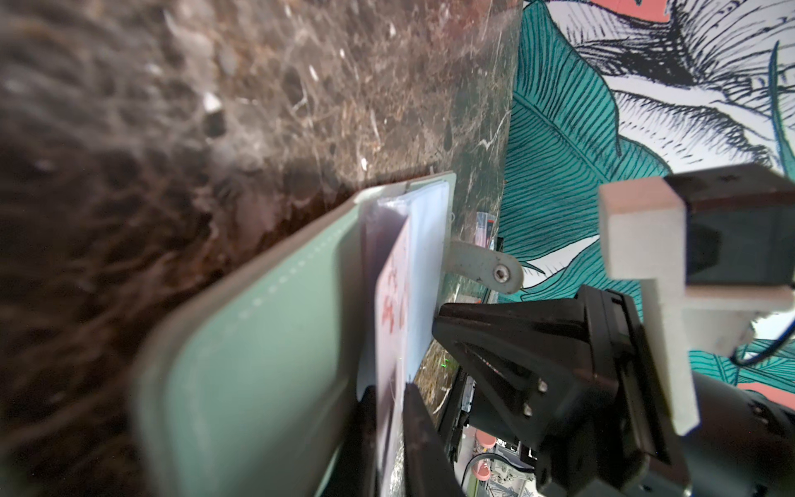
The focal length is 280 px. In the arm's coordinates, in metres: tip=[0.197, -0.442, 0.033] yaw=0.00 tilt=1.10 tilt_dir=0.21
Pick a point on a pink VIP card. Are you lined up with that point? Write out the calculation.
Pink VIP card: pixel (393, 278)
Where the gripper would land if lowered straight down: (386, 401)
Gap right in the picture ~ 0.015 m
Gap up in the picture ~ 0.035 m
Picture right, in the arm's axes = (cos(yaw), sin(yaw)) = (cos(0.00), sin(0.00)) = (1.000, 0.000)
Picture up, in the arm's axes = (-sin(yaw), cos(yaw)) = (0.000, 1.000)
Move = gap right * picture right + gap up * picture up = 0.015 * (1.000, 0.000) + 0.035 * (0.000, 1.000) = (0.015, 0.035) m
New position = tip + move = (0.197, -0.442) + (0.015, 0.035) = (0.212, -0.407) m
Distance to move = sqrt(0.015**2 + 0.035**2) = 0.038 m
Lined up (within 0.02 m)? 0.038 >= 0.02, so no
